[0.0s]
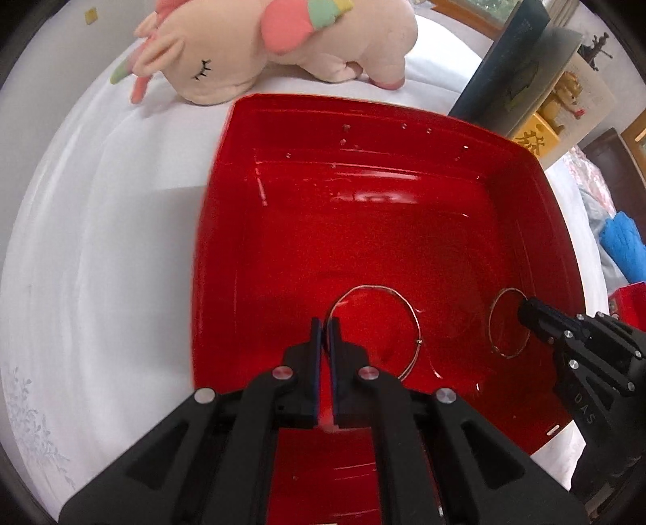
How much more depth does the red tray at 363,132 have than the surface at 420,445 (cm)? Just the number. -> 10.9
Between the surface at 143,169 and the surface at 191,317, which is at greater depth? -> surface at 143,169
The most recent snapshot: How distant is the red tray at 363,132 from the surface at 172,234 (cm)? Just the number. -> 15.4
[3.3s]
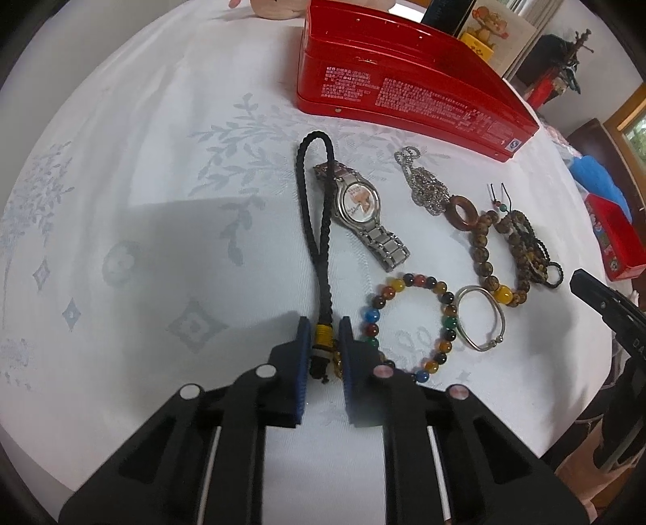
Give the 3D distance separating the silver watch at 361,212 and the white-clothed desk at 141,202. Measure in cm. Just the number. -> 14.6
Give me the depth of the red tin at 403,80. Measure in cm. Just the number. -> 14.1
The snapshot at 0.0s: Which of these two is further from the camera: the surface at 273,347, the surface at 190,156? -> surface at 190,156
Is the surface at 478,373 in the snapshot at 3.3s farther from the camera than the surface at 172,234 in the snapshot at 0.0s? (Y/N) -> N.
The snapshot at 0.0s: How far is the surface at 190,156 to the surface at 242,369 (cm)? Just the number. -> 17.4
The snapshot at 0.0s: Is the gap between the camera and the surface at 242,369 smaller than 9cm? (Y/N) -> N.
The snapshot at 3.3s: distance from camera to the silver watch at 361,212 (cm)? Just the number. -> 14.3
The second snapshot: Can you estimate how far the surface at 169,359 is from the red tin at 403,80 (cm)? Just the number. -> 23.8
